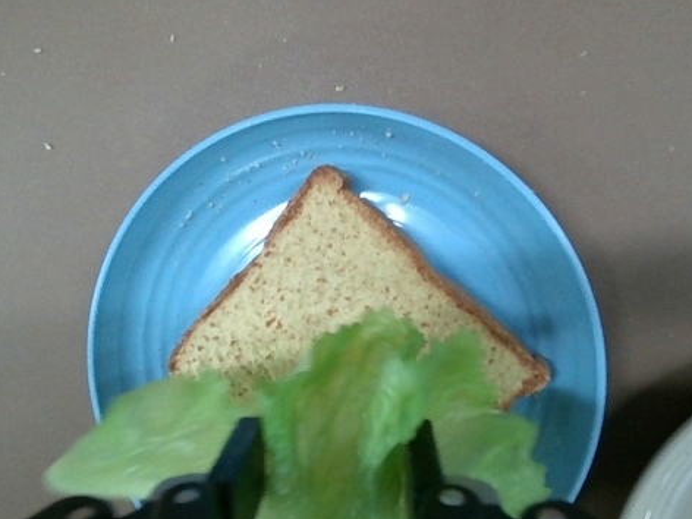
> Calculate the gripper-frame translation, excluding approach, that aligns the gripper with the plate at [198, 225]. Use millimetres. Reply in plain English.
The lateral and vertical move bringing the gripper in line with the plate at [198, 225] is 61 millimeters to the left and 60 millimeters up.
> Find the gripper displacement, left-right and up-down in the camera view, that aligns it with the bread at [332, 264]. Use millimetres. Reply in plain English.
Lining the jaws up with the bread at [332, 264] requires a translation of 4 millimeters to the left and 47 millimeters up.
> Along the approach direction, how far is the plate at [198, 225] past the fingertips in millimetres? Reply in plain English.
Ignoring sideways offset, the plate at [198, 225] is ahead of the fingertips along the tool axis by 82 millimeters.
> Is the bread at [332, 264] still farther away than 43 millimeters along the line the tool tip is pointing?
Yep.
> Where do I need to move, side to side and up and down, to be pointing at the lettuce at [342, 418] in millimetres? Reply in plain English.
For the TCP to aim directly at the lettuce at [342, 418], the required in-plane correction is 3 millimeters to the right and 18 millimeters up.
